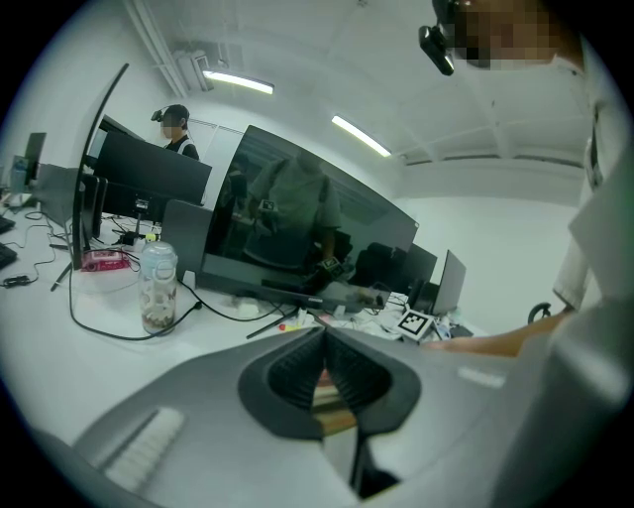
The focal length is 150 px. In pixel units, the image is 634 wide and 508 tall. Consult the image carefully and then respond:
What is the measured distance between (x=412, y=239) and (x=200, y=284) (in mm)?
771

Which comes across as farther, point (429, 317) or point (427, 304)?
point (427, 304)

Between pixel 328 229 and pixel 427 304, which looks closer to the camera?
pixel 328 229

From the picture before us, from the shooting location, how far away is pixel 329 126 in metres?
2.634

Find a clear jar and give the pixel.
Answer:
(156, 289)

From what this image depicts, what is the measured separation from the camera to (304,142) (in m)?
2.570

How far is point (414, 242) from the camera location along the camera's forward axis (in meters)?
2.708

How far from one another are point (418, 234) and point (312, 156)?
10.138 feet

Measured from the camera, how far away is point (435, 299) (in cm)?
69.4

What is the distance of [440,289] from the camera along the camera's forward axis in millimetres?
689

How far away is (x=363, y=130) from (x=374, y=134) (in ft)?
3.094

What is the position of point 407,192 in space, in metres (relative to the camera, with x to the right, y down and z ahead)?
(2.108, -1.450, 3.165)

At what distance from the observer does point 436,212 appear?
2.457m

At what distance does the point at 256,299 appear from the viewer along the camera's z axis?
47.3 cm

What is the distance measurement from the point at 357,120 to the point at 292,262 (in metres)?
3.516

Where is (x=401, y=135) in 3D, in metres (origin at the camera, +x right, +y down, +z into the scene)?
(1.674, -2.417, 2.375)

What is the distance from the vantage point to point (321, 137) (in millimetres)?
2646

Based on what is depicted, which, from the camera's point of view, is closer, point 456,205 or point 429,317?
point 429,317
